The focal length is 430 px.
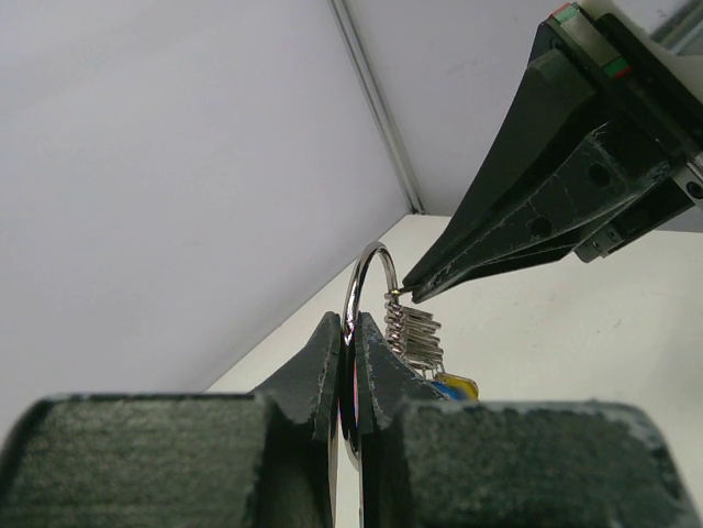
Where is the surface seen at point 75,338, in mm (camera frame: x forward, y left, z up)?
(654, 424, -107)

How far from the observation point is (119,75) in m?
0.64

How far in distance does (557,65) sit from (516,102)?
0.69 inches

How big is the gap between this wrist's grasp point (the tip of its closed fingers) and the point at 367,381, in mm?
62

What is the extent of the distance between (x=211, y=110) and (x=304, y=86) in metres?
0.20

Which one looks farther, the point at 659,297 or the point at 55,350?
the point at 55,350

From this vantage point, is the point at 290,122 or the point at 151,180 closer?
the point at 151,180

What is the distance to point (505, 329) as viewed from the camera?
0.59 metres

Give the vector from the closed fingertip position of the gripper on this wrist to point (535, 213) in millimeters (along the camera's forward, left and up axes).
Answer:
(10, -68, 38)

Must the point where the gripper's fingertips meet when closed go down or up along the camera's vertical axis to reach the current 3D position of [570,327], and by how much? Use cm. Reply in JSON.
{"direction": "down", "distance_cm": 5.7}

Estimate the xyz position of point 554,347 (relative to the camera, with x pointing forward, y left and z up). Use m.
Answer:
(0.530, -0.250, -0.097)

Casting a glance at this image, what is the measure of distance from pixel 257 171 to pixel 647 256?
642 millimetres

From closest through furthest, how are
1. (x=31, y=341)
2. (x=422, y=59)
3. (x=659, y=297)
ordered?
1. (x=659, y=297)
2. (x=31, y=341)
3. (x=422, y=59)

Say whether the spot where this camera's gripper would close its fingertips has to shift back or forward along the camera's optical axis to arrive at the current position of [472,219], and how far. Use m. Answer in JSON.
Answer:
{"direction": "forward", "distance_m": 0.030}

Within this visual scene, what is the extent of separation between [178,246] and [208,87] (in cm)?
27.4

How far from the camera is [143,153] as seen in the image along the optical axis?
2.221 feet

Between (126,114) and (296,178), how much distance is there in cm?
31.2

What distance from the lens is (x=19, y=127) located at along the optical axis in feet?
1.89

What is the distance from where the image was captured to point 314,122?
0.86 meters

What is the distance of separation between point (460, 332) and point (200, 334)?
45.9 cm

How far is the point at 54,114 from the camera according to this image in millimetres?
599

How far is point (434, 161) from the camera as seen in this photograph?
36.83 inches

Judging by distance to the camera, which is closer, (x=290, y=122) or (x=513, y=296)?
(x=513, y=296)

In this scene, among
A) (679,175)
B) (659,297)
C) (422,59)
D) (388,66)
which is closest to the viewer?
(679,175)

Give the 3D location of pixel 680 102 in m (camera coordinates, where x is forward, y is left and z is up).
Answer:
(0.123, -0.095, 0.048)

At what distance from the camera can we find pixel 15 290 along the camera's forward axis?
600mm

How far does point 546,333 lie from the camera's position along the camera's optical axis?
21.79 inches
